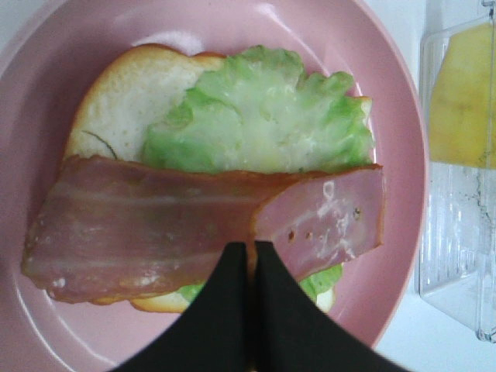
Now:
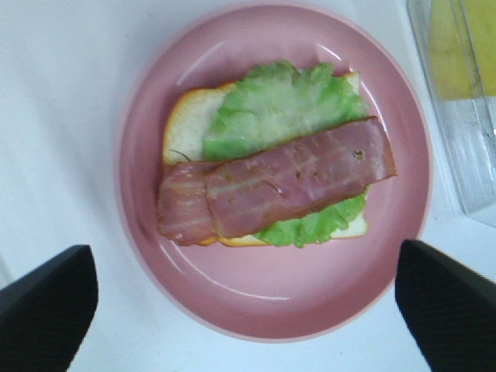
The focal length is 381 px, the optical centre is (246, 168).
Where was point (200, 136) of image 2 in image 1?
[145, 123]
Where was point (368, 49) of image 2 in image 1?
[392, 72]
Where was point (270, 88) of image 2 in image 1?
[268, 82]
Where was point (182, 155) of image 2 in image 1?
[105, 145]
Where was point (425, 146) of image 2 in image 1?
[418, 212]
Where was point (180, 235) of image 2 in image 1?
[62, 282]
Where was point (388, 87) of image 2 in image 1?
[396, 129]
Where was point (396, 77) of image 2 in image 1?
[411, 118]
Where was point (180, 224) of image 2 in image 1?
[68, 263]
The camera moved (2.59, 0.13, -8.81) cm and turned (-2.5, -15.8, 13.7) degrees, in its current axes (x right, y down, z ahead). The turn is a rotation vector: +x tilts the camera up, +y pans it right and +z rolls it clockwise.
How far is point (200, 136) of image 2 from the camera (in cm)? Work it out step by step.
In image 1: (145, 123)
Lens distortion: small
With the camera's turn undone = (145, 123) rotated by (2.5, 15.8, -13.7) degrees = (242, 120)
Parallax in x = 242 - 200 = 42 px
Pixels from centre = 242 - 246 = -4 px
Depth = (focal length × move right - pixels from centre × move ahead) / parallax = (381 × 2.59 - (-4) × (-8.81)) / 42 = (986.79 - 35.24) / 42 = 951.55 / 42 = 22.7 cm
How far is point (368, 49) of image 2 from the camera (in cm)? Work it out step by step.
In image 1: (392, 72)
Lens distortion: small
With the camera's turn undone = (392, 72) rotated by (2.5, 15.8, -13.7) degrees = (497, -14)
Parallax in x = 497 - 368 = 129 px
Pixels from centre = 497 - 246 = 251 px
Depth = (focal length × move right - pixels from centre × move ahead) / parallax = (381 × 2.59 - 251 × (-8.81)) / 129 = (986.79 - (-2211.31)) / 129 = 3198.1 / 129 = 24.8 cm
